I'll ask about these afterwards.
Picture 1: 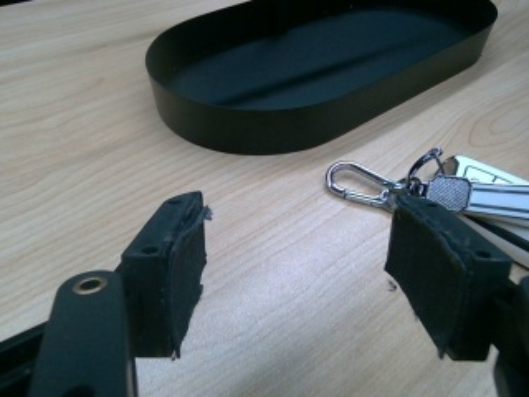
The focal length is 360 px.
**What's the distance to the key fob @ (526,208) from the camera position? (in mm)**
Approx. 145 millimeters.

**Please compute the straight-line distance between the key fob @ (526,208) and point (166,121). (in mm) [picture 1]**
Approx. 197 millimeters.

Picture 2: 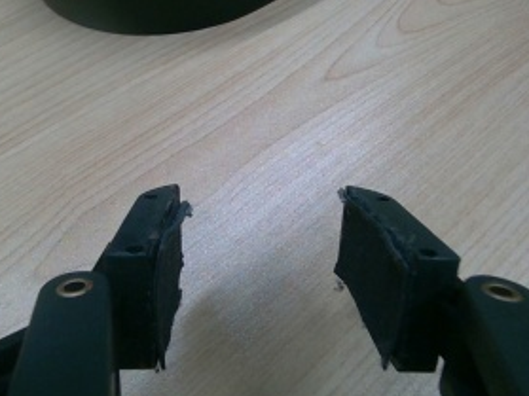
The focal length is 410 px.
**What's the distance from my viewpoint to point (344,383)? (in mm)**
Approx. 108 millimeters.

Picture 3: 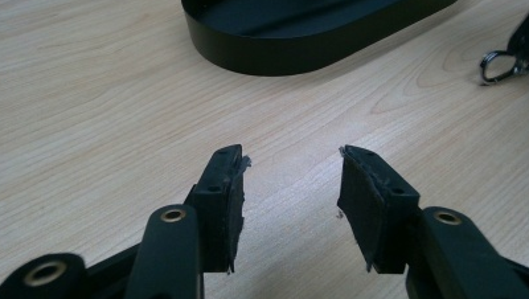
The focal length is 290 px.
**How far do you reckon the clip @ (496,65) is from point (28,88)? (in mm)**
Approx. 350 millimeters.

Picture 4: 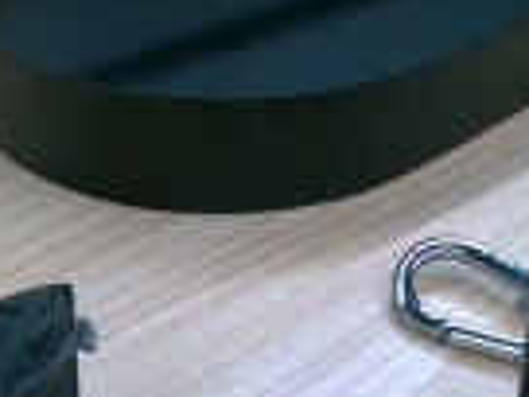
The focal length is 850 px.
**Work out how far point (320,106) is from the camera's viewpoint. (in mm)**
Approx. 173 millimeters.

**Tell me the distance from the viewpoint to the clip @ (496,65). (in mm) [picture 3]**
Approx. 209 millimeters.

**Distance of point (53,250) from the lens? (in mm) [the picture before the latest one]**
Approx. 138 millimeters.

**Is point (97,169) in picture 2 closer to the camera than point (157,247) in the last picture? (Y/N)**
Y.

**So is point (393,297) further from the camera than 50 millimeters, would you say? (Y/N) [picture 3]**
Y.

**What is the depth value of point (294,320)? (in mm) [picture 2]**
Approx. 116 millimeters.

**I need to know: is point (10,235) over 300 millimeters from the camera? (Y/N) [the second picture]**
N.

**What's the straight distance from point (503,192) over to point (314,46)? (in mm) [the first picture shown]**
Approx. 207 millimeters.

